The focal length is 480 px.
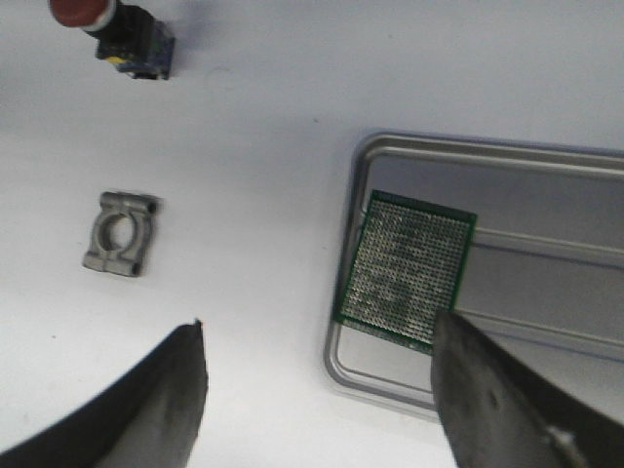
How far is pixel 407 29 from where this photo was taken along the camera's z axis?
29.8 centimetres

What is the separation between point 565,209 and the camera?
255 mm

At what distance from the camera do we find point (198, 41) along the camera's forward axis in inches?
13.31

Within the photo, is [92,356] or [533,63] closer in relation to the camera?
[533,63]

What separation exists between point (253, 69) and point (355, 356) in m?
0.196

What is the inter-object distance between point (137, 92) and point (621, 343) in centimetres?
33.3

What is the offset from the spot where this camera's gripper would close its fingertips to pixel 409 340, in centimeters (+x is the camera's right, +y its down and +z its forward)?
(5.2, 3.3, 14.7)

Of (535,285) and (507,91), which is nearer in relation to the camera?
(535,285)

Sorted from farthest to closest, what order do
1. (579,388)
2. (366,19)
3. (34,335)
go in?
1. (34,335)
2. (366,19)
3. (579,388)

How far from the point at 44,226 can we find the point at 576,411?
360 mm

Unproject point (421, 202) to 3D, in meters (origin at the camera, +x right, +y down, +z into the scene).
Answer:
(0.064, -0.012, 0.275)

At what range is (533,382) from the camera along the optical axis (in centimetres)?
8.2

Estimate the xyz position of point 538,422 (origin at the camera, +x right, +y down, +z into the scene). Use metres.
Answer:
(0.033, 0.029, 0.070)

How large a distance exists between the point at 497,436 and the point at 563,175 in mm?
214

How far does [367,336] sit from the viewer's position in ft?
0.890

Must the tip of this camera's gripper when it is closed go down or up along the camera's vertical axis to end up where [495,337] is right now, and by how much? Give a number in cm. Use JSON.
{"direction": "down", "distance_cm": 2.8}

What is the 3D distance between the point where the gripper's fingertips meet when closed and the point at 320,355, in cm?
16.9

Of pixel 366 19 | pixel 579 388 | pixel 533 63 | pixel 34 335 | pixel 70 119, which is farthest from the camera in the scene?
pixel 70 119

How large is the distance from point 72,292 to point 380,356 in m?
0.214

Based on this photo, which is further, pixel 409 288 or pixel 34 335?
pixel 34 335

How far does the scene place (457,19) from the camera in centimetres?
29.0

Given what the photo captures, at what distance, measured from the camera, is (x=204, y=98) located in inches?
12.98

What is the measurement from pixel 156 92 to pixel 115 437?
308 mm

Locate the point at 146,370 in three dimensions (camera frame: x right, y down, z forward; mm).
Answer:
(-30, 27, 90)

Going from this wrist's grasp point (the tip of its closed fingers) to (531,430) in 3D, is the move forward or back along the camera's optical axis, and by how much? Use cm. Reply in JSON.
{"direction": "back", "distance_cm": 4.8}

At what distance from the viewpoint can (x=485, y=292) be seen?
0.259m

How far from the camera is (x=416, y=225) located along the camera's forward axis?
273mm
